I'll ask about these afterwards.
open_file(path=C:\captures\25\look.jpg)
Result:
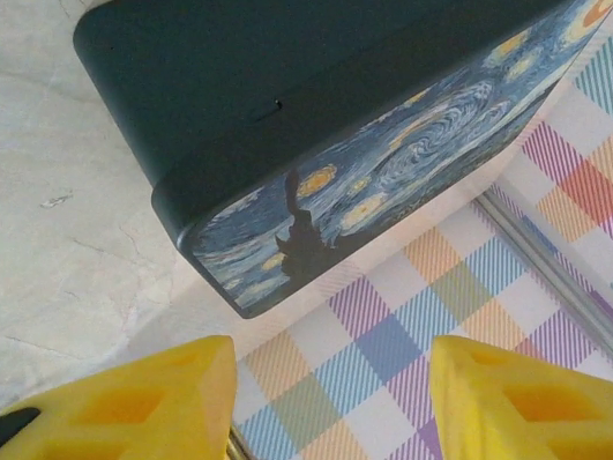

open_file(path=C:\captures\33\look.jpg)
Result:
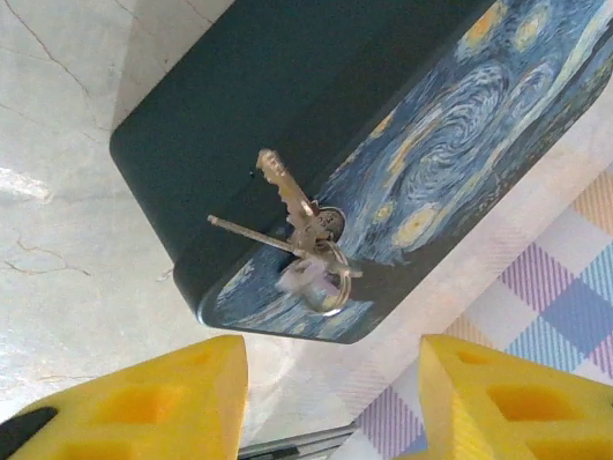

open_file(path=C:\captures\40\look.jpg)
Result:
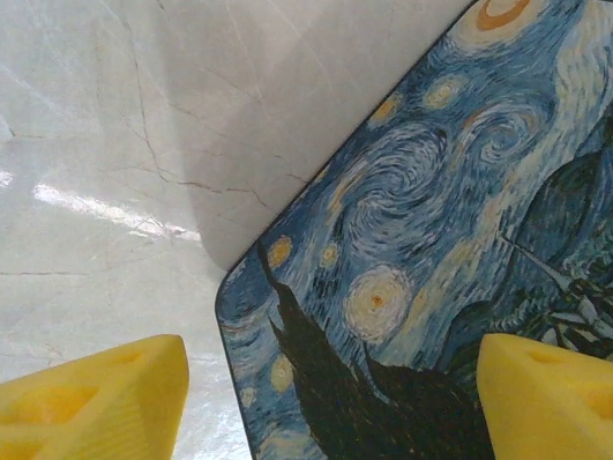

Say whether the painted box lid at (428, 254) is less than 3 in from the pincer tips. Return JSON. {"value": true}
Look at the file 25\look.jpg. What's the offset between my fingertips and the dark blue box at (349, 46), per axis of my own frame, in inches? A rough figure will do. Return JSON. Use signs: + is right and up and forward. {"right_in": 0, "up_in": 2, "forward_in": 2}
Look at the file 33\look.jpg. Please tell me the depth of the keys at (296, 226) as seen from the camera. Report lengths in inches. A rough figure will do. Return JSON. {"value_in": 5}
